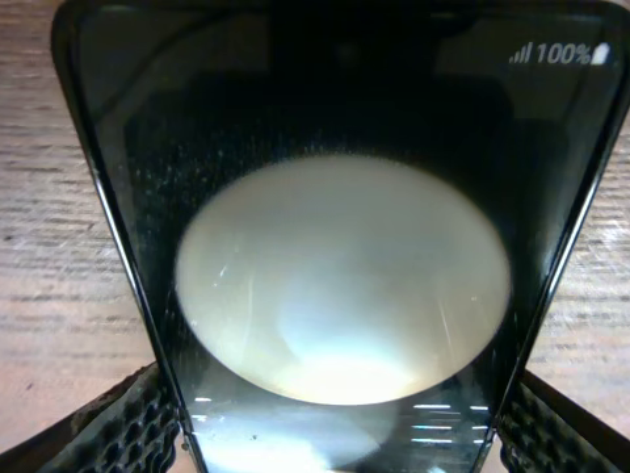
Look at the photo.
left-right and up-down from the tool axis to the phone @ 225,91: 1.5cm to the left; 6.5cm up
